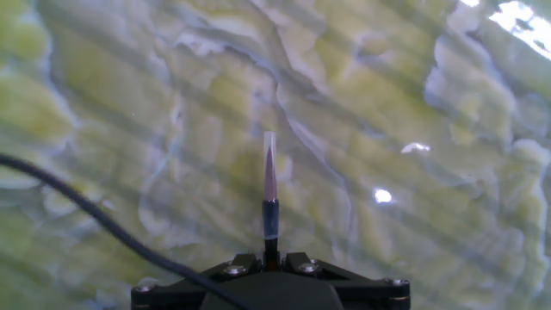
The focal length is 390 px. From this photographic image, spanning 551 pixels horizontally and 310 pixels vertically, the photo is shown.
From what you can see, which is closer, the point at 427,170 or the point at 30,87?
the point at 30,87

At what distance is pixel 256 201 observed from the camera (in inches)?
10.60

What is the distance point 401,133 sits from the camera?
272mm

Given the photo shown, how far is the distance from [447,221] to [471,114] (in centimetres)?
7.8

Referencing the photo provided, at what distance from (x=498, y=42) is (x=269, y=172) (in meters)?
0.181

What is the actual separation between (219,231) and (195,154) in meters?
0.056

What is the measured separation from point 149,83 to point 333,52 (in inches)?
4.84

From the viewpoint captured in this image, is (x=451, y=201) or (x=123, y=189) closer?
(x=123, y=189)

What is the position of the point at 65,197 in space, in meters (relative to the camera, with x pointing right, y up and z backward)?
(-0.141, -0.030, -0.259)

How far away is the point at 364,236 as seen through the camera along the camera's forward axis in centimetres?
28.0

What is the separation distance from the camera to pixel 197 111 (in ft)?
0.847

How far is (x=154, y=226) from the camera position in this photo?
266 millimetres

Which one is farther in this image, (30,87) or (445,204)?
(445,204)

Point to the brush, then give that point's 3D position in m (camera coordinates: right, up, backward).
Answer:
(269,185), at (-0.006, -0.023, -0.264)

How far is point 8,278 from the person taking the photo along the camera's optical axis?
263 millimetres

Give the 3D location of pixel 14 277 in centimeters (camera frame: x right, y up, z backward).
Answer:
(-17.8, -8.5, -26.3)

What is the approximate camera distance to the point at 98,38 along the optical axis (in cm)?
24.7

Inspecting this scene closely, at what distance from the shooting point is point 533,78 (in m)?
0.275
